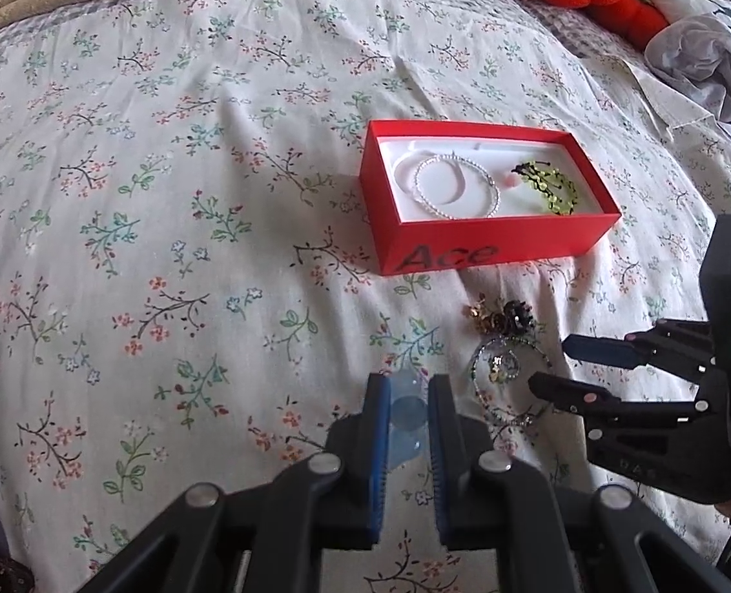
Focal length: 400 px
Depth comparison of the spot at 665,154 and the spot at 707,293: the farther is the spot at 665,154.
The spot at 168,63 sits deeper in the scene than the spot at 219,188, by 8.3 cm.
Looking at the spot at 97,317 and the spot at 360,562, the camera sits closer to the spot at 360,562.
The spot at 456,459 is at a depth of 7.7 cm.
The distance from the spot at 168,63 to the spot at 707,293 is 49.5 cm.
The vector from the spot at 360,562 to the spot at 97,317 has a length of 20.3 cm.
